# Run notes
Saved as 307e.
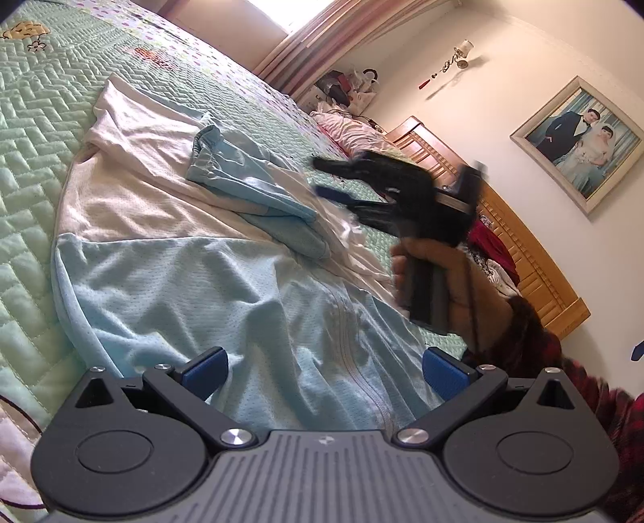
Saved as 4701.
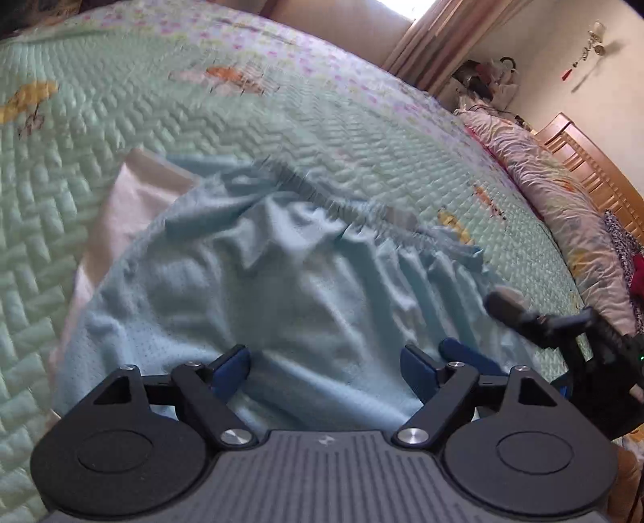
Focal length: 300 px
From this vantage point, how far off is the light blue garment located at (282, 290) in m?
0.18 meters
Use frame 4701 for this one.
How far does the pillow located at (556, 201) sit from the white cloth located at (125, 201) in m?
1.20 meters
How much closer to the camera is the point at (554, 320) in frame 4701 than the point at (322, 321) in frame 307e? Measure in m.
0.11 meters
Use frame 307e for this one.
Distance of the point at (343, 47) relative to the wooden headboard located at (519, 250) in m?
2.02 meters
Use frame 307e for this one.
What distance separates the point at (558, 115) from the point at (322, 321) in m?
2.25 meters
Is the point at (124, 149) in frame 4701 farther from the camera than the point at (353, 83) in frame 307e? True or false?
false
